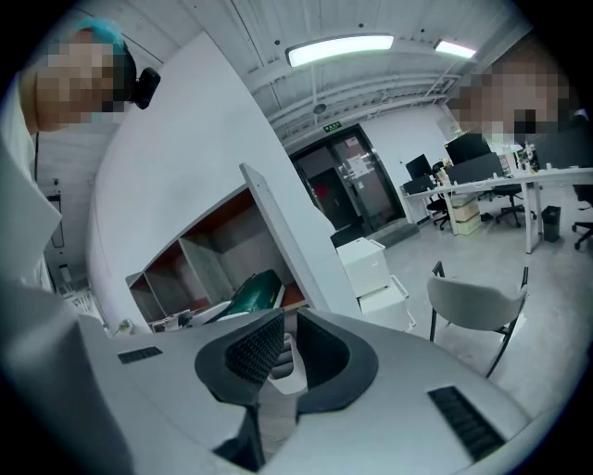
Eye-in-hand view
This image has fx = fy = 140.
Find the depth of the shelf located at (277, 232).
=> about 28.3 centimeters
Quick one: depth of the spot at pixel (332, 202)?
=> about 306.5 centimeters
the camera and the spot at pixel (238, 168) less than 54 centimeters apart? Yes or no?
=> yes
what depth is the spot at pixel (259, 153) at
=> about 39.2 centimeters
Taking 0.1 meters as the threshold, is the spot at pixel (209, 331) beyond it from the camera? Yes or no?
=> no
